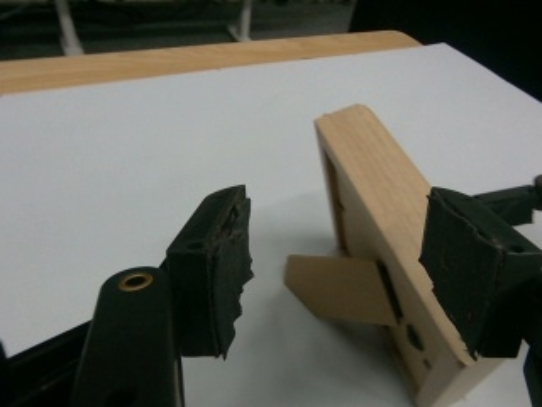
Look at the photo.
### Which is the far one, pixel [534, 295] or pixel [29, 341]?
Pixel [29, 341].

### I'm trying to tell which is farther from the camera, pixel [95, 78] or pixel [121, 153].
Pixel [95, 78].

### I'd like to know the distance between pixel [297, 384] and pixel [349, 272]. Roughly is fine.
7 centimetres.

### Given pixel [297, 384] and pixel [476, 34], return the one closer to the camera.
Pixel [297, 384].

### At what distance from the camera does pixel [349, 272] appear? Roughly is fine.
18 centimetres.

### How far are pixel [29, 341] and pixel [476, 34] from each other? Roughly is fine.
124 centimetres.

